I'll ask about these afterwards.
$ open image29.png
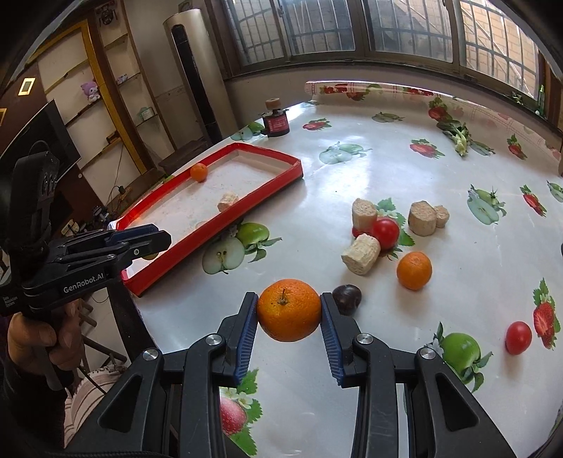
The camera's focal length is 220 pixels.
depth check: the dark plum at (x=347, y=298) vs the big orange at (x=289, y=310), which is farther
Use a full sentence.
Between the big orange at (x=289, y=310) and the dark plum at (x=347, y=298), the one that lies farther from the camera is the dark plum.
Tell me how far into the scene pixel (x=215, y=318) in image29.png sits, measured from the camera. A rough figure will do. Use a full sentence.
In camera coordinates, pixel (x=215, y=318) in image29.png has a depth of 20 centimetres.
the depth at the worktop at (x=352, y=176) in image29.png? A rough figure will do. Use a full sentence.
The depth of the worktop at (x=352, y=176) in image29.png is 31 centimetres.
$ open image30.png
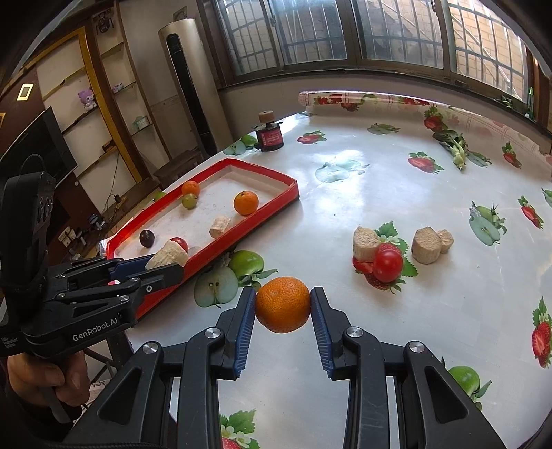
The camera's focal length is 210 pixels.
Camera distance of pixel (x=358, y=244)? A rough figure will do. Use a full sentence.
The camera sees pixel (x=358, y=244) at a depth of 20 centimetres.
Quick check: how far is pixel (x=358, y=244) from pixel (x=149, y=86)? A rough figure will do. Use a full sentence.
The vector from pixel (x=358, y=244) to pixel (x=149, y=86) has a length of 234 centimetres.
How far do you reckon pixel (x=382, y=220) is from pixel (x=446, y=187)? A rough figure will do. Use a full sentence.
As the crow flies, pixel (x=382, y=220) to pixel (x=446, y=187) is 16 centimetres.
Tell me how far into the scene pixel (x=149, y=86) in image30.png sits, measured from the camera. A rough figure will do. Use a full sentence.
The estimated depth of pixel (x=149, y=86) in image30.png from the camera is 138 centimetres.
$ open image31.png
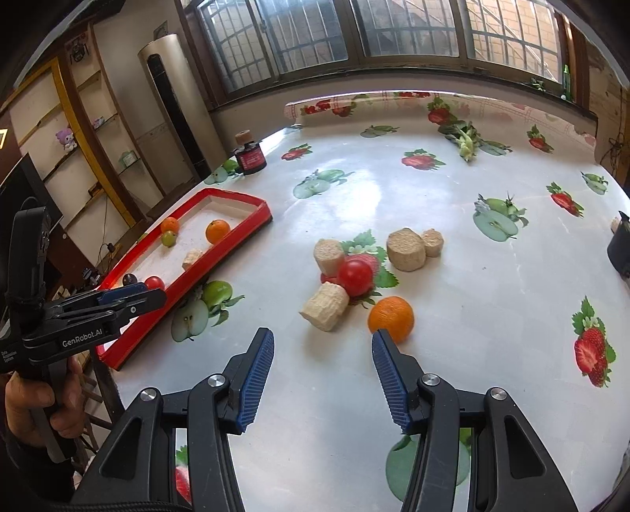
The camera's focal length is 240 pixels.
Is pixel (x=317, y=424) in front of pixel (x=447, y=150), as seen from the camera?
yes
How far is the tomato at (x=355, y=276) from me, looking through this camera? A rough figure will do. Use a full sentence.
The distance between the camera and the tomato at (x=355, y=276) comes out to 20 centimetres.
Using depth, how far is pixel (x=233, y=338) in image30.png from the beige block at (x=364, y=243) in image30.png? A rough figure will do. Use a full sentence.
The straight-line distance between pixel (x=233, y=338) in image30.png and the beige block at (x=364, y=243) in image30.png is 16 centimetres.
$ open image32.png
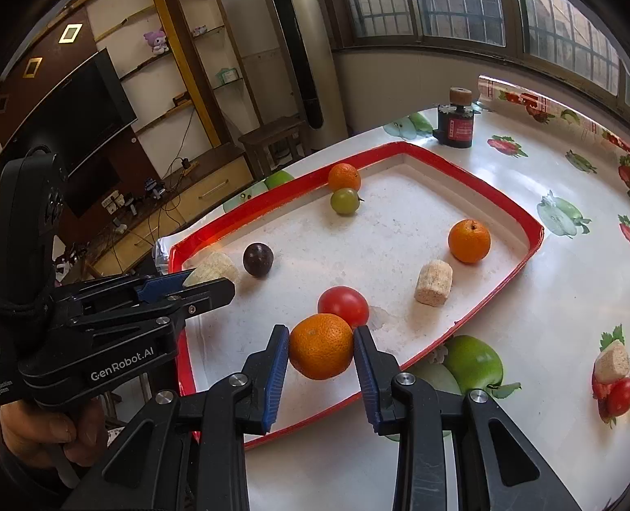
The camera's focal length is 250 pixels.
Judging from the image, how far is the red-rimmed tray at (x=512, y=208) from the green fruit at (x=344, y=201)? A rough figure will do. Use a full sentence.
Measured point to point, the red-rimmed tray at (x=512, y=208) and the green fruit at (x=344, y=201) are 16 centimetres apart.
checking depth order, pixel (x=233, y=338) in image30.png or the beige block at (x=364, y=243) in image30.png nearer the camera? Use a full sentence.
Of pixel (x=233, y=338) in image30.png and the beige block at (x=364, y=243) in image30.png, the camera is closer to pixel (x=233, y=338) in image30.png.
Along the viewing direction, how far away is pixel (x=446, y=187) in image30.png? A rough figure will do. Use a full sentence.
The depth of pixel (x=446, y=187) in image30.png is 27 centimetres.
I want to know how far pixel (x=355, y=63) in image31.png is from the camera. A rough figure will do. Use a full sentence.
The distance between the lens and pixel (x=355, y=63) in image31.png is 105 centimetres.
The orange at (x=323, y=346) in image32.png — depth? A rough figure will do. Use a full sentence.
Along the camera's viewing axis, the orange at (x=323, y=346) in image32.png is 11 centimetres out.
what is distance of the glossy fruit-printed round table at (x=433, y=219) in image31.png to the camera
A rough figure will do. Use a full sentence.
Along the camera's viewing axis, the glossy fruit-printed round table at (x=433, y=219) in image31.png is 25 centimetres out.
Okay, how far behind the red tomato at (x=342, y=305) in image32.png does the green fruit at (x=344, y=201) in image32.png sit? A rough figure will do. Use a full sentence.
The extra depth of the green fruit at (x=344, y=201) in image32.png over the red tomato at (x=342, y=305) in image32.png is 9 centimetres.
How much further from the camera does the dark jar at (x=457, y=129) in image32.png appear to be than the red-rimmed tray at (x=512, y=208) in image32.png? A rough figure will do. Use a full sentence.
Along the depth axis, the dark jar at (x=457, y=129) in image32.png lies beyond the red-rimmed tray at (x=512, y=208) in image32.png by 11 centimetres.
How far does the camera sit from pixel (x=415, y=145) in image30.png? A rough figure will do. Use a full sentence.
Pixel (x=415, y=145) in image30.png sits 38 centimetres from the camera.
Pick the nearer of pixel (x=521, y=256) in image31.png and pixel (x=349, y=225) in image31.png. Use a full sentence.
Between pixel (x=521, y=256) in image31.png and pixel (x=349, y=225) in image31.png, the one more in the foreground is pixel (x=521, y=256) in image31.png.
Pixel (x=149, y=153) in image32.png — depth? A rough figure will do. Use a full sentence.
Seen from the camera, pixel (x=149, y=153) in image32.png lies at a depth of 151 centimetres.
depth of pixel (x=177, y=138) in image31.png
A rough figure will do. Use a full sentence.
From where the picture was taken, pixel (x=177, y=138) in image31.png is about 153 centimetres away.
